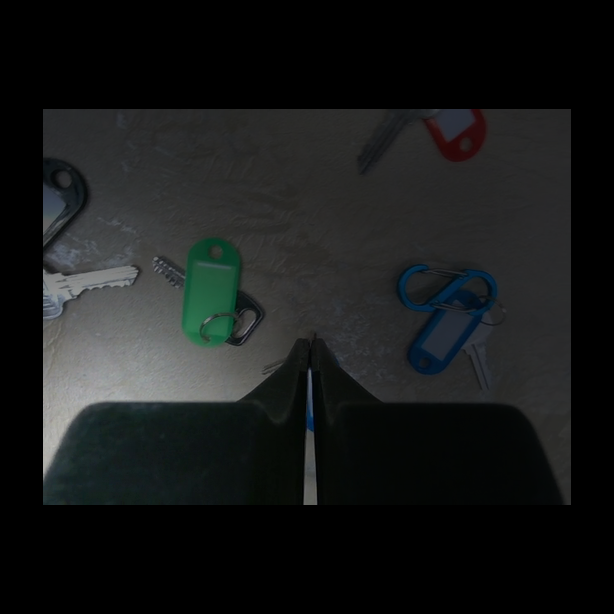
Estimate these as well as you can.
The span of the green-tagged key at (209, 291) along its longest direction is 0.048 meters.
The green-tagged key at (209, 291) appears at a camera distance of 0.140 meters.
